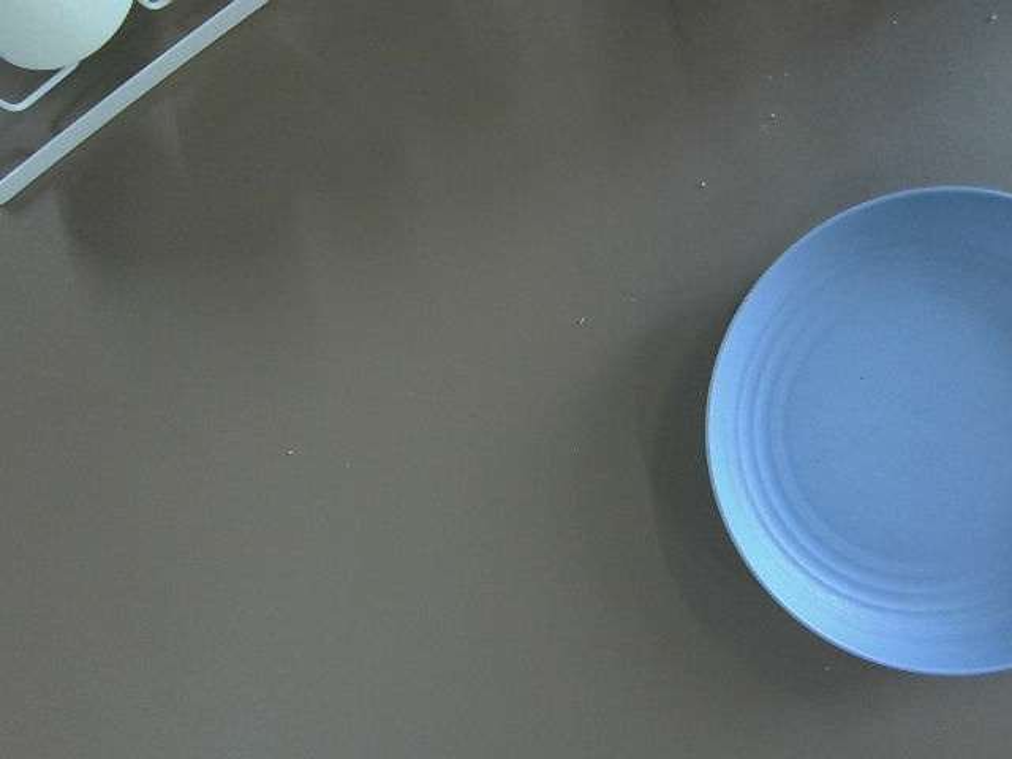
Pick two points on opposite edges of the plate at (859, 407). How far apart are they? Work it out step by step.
Actual size ≈ 21.2 cm
Opposite edges: (859, 206), (859, 655)
Apparent size = 655 - 206 = 449 px
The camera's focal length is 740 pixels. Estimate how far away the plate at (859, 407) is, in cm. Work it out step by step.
Distance = focal length * actual size / apparent size = 740 * 21.2 / 449 = 34.9 cm
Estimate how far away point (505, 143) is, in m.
0.37
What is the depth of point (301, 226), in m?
0.37
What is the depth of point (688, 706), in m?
0.37
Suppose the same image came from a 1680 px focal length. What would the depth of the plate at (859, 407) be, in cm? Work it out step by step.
Distance = focal length * actual size / apparent size = 1680 * 21.2 / 449 = 79.3 cm
